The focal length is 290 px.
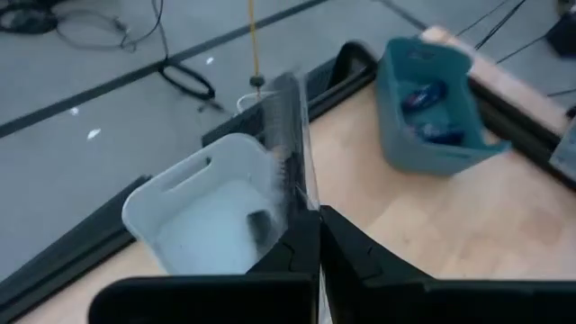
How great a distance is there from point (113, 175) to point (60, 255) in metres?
1.075

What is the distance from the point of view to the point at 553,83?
197.7cm

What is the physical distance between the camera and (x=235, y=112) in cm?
146.8

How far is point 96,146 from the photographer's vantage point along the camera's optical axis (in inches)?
50.26

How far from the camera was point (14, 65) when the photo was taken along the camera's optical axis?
143.8cm

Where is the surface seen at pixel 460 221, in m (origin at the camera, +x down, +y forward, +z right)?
(0.073, 0.374, 0.219)

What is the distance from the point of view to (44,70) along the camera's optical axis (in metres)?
1.448

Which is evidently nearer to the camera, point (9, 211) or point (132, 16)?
point (9, 211)

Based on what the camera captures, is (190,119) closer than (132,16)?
Yes

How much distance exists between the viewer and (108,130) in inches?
52.00

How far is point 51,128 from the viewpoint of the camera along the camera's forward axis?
1.291m

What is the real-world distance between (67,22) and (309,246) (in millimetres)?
2177

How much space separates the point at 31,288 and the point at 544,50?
3.044 metres

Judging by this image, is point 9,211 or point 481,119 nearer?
point 481,119

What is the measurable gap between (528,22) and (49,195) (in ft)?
11.173

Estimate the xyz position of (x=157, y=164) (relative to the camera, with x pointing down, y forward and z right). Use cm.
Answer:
(-0.3, 126.6, -57.8)

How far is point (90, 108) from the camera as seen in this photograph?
4.496ft
